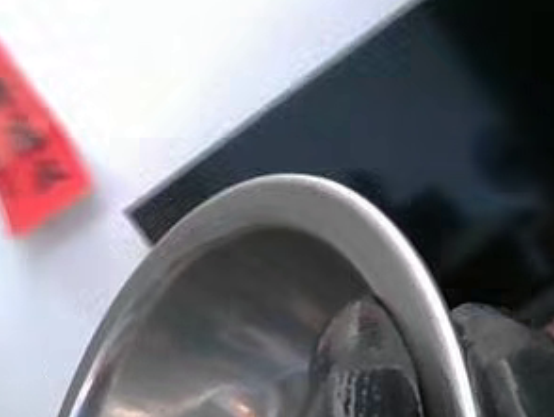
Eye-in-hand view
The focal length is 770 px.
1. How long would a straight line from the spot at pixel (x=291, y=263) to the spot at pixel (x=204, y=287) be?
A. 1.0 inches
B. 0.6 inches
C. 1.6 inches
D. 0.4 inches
A
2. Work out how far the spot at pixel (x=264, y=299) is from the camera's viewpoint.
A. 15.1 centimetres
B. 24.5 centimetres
A
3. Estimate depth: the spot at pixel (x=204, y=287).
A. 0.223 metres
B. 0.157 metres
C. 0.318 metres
B
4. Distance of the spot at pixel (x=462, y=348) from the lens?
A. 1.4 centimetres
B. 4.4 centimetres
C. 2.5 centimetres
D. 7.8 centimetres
D
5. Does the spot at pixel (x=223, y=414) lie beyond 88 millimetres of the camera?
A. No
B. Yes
B
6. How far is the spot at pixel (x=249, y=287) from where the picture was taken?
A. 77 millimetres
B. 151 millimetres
B
